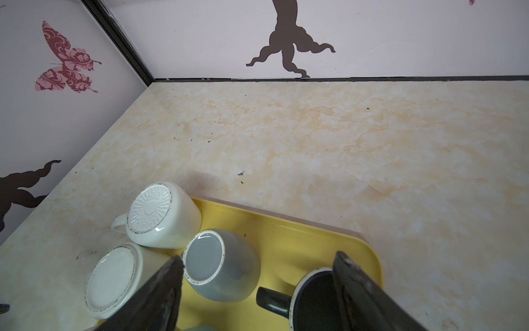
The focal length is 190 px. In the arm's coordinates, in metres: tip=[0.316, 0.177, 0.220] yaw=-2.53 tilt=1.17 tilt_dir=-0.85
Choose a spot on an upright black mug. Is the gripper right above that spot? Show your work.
Upright black mug: pixel (314, 295)
Going straight down, the gripper lands at: (288, 294)
Offset right in the picture ≈ 0.025 m
Offset up in the picture ≈ -0.001 m
Picture right, in the arm's axes = (cos(yaw), sin(yaw)) = (cos(-2.53), sin(-2.53)) = (-0.819, -0.574)
Picture up, in the arm's axes = (-sin(yaw), cos(yaw)) = (0.574, -0.819)
Move = offset right · picture right + offset up · picture up = 0.025 · (-0.819, -0.574) + (-0.001) · (0.574, -0.819) = (-0.021, -0.014) m
Goal = tip + move = (0.316, 0.177) + (-0.021, -0.014) = (0.295, 0.163) m
Distance to move = √((-0.021)² + (-0.014)²) = 0.025 m
Lined up (within 0.02 m)? 0.025 ≥ 0.02, so no
